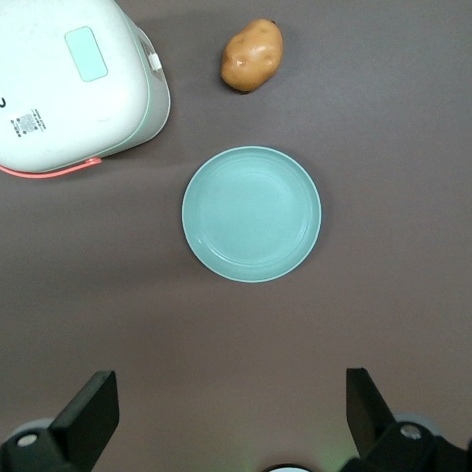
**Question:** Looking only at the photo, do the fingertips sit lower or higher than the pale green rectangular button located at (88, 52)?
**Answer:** lower

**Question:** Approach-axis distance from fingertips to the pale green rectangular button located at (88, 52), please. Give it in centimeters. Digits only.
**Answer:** 22.1

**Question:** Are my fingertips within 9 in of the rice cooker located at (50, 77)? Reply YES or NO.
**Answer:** NO

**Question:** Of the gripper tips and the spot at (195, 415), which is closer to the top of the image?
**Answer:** the gripper tips

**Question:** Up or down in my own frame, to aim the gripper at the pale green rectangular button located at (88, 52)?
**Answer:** up

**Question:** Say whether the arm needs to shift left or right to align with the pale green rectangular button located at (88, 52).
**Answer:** left

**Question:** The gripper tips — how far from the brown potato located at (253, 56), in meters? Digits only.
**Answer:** 0.416

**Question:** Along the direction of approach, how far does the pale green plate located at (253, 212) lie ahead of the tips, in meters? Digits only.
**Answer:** 0.420

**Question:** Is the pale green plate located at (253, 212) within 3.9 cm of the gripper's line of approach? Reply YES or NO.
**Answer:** YES

